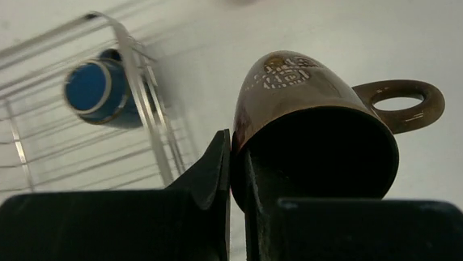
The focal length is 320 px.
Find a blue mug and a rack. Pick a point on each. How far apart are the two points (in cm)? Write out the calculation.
Blue mug: pixel (96, 88), depth ≈ 28.0 cm
Rack: pixel (33, 147), depth ≈ 41.2 cm
Offset across the image ≈ 16.2 cm
Depth offset = 41.2 − 28.0 = 13.2 cm
Total distance = √(offset across the image² + depth offset²) = √(16.2² + 13.2²) = 20.9 cm
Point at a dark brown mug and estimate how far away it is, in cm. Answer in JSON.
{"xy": [323, 133], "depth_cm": 15.3}
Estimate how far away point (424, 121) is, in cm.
12.5
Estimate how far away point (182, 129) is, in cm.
37.8
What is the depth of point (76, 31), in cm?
40.2
